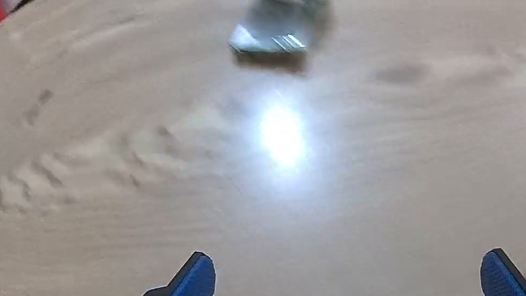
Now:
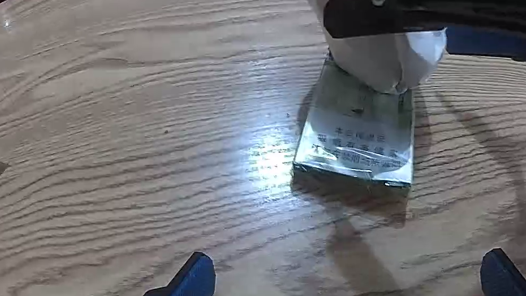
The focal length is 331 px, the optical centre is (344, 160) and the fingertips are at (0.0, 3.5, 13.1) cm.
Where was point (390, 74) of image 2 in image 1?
out of view
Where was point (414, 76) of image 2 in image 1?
out of view
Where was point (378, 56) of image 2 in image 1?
out of view
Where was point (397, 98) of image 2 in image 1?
[302, 6]
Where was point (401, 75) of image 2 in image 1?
out of view
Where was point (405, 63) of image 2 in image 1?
out of view
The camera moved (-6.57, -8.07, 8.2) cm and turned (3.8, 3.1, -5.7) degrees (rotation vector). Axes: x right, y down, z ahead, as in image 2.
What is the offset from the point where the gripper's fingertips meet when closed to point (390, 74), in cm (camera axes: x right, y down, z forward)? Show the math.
In image 1: out of view, so can't triangulate
Depth: about 15.4 cm
Right of the camera = (x - centre x) * depth / focal length = (390 - 344) * 15.4 / 331 = 2.1 cm
Down from the camera = (y - centre y) * depth / focal length = (74 - 160) * 15.4 / 331 = -4.0 cm
Offset = (right, down, depth) - fingertips = (2.1, -4.0, 15.4) - (0.0, 3.5, 13.1) = (2.1, -7.5, 2.3) cm
Between the fingers? no
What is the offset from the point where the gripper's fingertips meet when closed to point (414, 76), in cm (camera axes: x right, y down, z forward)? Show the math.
In image 1: out of view, so can't triangulate
Depth: about 15.1 cm
Right of the camera: about 3.4 cm
Down from the camera: about -4.0 cm
Offset = (right, down, depth) - fingertips = (3.4, -4.0, 15.1) - (0.0, 3.5, 13.1) = (3.4, -7.5, 2.0) cm
Between the fingers? no
